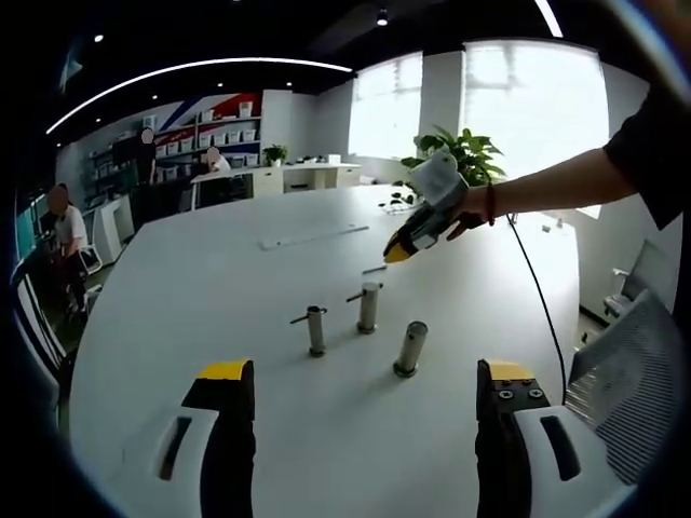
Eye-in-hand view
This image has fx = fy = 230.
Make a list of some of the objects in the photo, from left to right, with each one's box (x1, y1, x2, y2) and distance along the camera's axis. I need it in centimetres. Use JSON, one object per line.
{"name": "white reception desk", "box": [70, 186, 579, 518], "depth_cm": 21.0}
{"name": "white storage bin", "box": [199, 135, 211, 150], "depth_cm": 361.4}
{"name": "white storage bin", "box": [239, 101, 253, 118], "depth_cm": 386.4}
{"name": "white storage bin", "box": [245, 154, 259, 167], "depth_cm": 445.2}
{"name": "green potted plant", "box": [262, 145, 288, 167], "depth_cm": 301.3}
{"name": "metal cylinder", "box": [307, 305, 325, 357], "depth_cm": 21.3}
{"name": "metal cylinder", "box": [357, 282, 380, 333], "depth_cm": 27.6}
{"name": "metal cylinder", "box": [393, 321, 428, 378], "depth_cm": 21.8}
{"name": "green potted plant", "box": [394, 126, 505, 197], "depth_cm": 73.1}

